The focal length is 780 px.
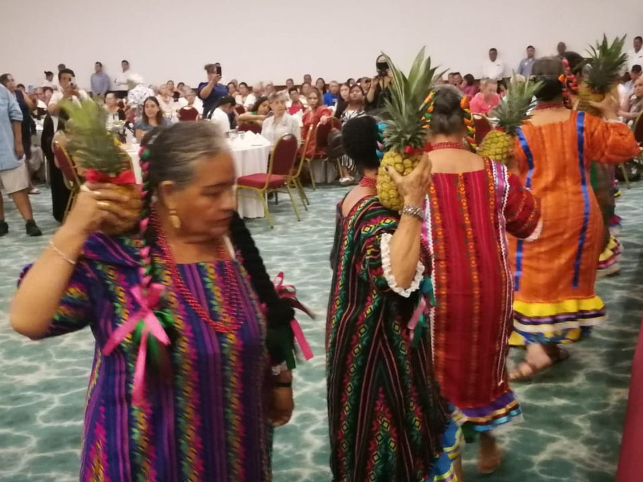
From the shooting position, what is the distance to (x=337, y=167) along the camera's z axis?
31.3ft

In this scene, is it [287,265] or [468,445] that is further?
[287,265]

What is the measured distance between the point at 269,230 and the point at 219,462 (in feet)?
18.1

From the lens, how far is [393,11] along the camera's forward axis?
57.4ft

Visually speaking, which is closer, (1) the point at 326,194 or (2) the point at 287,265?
(2) the point at 287,265

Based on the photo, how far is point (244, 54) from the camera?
1857 centimetres

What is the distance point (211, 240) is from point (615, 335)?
317 cm

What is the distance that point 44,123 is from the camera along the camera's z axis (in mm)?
7746

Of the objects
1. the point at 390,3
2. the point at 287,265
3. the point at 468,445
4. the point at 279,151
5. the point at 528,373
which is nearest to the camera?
the point at 468,445

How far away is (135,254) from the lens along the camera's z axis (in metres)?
1.44

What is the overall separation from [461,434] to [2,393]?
92.2 inches

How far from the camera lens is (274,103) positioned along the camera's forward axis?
8.58 metres

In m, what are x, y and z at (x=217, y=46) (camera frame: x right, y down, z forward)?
(-2.50, -4.68, 18.64)

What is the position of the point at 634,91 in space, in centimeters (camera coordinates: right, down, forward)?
(369, -177, 920)

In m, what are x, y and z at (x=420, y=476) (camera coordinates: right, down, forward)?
(0.28, 0.66, 2.18)

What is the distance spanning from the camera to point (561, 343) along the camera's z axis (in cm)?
384

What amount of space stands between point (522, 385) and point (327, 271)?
2243 mm

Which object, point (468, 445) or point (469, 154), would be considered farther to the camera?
point (468, 445)

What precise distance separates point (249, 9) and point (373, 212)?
17.3 metres

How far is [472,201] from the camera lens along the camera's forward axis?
244cm

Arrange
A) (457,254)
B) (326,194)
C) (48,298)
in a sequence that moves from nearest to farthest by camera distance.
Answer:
(48,298)
(457,254)
(326,194)

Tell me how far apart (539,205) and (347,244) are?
3.12 ft

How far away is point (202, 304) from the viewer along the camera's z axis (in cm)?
148
